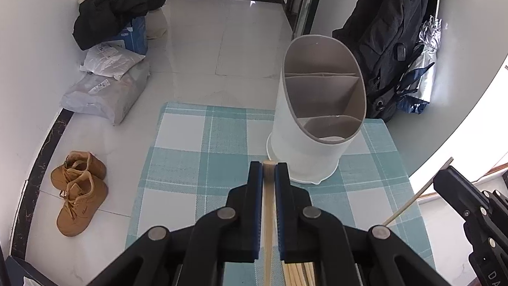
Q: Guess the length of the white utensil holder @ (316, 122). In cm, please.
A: Roughly 20.2 cm.
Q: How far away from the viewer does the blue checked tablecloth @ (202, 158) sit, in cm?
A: That's 31.7 cm.
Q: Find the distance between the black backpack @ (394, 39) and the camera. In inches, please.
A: Somewhere near 15.1 in.
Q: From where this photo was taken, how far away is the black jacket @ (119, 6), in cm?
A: The camera is 73.0 cm from the black jacket @ (119, 6).
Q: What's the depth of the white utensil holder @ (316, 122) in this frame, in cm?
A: Roughly 25.2 cm from the viewpoint.
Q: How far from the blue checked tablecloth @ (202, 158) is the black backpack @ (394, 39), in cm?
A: It comes to 42.3 cm.
